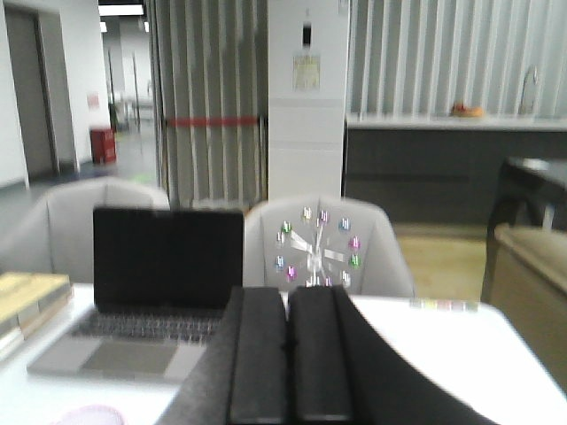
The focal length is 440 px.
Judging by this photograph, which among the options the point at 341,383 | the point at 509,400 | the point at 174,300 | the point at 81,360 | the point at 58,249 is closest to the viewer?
the point at 341,383

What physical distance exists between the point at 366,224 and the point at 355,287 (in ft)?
0.51

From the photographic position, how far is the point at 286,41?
316.9 cm

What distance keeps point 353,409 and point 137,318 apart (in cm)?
83.0

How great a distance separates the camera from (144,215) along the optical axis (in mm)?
855

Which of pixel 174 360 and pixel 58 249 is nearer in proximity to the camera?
pixel 174 360

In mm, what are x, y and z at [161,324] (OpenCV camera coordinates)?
(-221, 227, 814)

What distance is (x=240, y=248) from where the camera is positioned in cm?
84.5

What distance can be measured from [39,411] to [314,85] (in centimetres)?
291.0

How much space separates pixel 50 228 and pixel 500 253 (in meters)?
1.55

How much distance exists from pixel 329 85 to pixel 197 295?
2.62 metres

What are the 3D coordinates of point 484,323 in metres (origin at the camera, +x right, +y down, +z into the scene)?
(0.390, 0.233, 0.844)

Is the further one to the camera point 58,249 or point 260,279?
point 58,249

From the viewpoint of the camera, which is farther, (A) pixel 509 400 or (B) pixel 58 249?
(B) pixel 58 249

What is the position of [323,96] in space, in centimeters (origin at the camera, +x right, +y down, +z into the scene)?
(31.9, -78.7, 323.4)

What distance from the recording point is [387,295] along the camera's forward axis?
38.93 inches

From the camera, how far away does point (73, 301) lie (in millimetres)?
919

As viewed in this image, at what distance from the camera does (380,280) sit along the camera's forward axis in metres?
1.01

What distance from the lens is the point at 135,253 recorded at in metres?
0.87

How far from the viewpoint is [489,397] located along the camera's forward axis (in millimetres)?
649

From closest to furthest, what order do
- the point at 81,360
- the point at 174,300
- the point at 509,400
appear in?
the point at 509,400
the point at 81,360
the point at 174,300

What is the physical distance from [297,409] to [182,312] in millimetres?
822

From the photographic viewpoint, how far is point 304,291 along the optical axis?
0.11 metres
